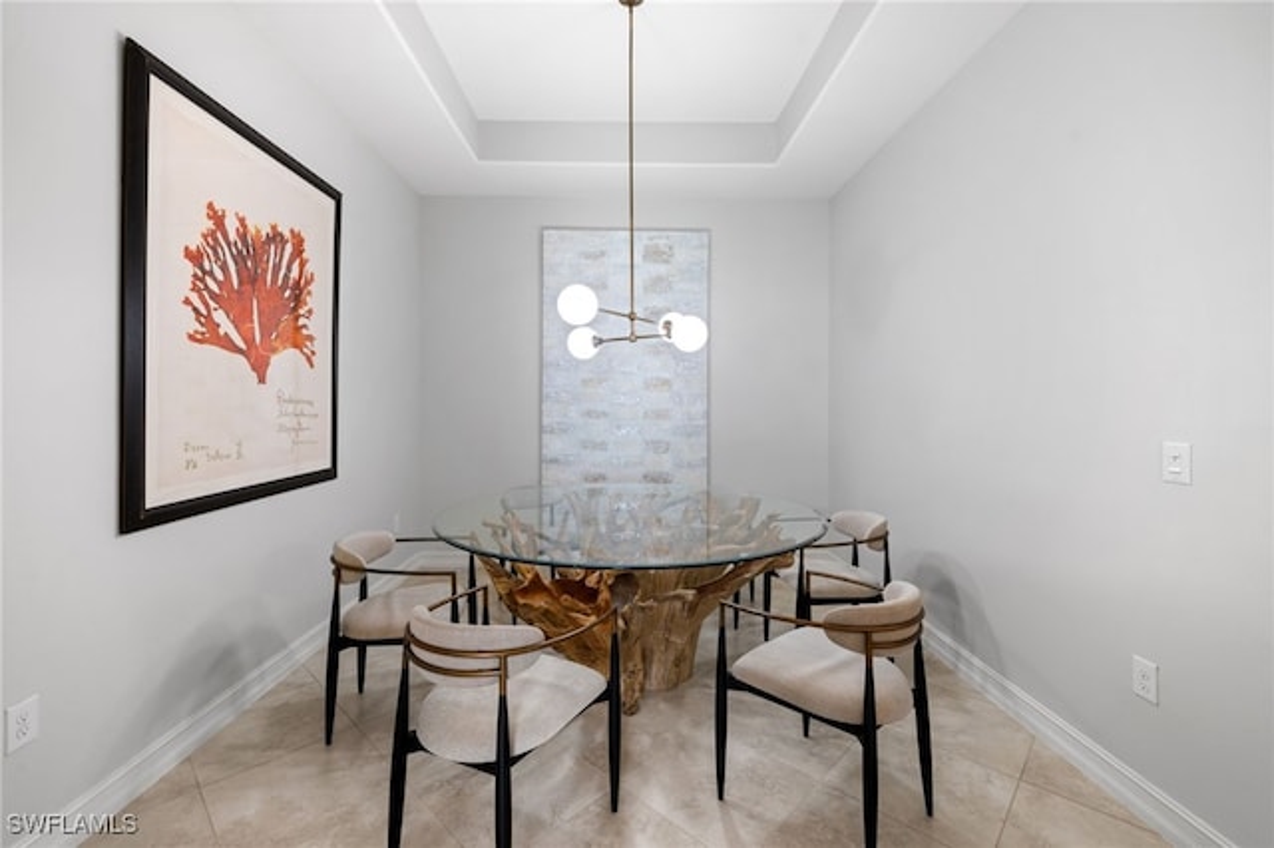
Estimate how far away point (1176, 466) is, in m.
1.597
